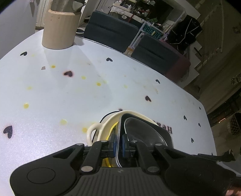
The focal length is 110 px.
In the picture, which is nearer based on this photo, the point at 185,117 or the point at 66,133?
the point at 66,133

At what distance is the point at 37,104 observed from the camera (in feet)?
0.70

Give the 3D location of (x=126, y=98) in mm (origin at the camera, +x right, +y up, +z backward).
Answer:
(19, 37, -357)

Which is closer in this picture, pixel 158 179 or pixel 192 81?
pixel 158 179

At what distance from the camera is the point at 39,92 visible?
231 mm

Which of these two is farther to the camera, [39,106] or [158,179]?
[39,106]

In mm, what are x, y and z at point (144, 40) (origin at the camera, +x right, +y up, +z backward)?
(181, 531, -717)

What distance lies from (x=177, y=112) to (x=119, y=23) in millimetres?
711

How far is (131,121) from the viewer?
194 millimetres

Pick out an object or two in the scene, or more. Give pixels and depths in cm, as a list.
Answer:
- ribbed matt beige container [60,32]: 27.9 cm
- matt white stained tablecloth [75,98]: 27.4 cm

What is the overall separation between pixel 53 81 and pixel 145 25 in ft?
6.02

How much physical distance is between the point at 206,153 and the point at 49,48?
87.5cm

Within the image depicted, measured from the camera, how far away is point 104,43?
30.40 inches

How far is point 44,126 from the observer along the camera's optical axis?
20.3cm

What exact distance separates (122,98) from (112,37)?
2.124 feet

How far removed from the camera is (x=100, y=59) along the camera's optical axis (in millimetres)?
407

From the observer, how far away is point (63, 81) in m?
0.28

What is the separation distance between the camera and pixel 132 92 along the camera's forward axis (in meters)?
0.39
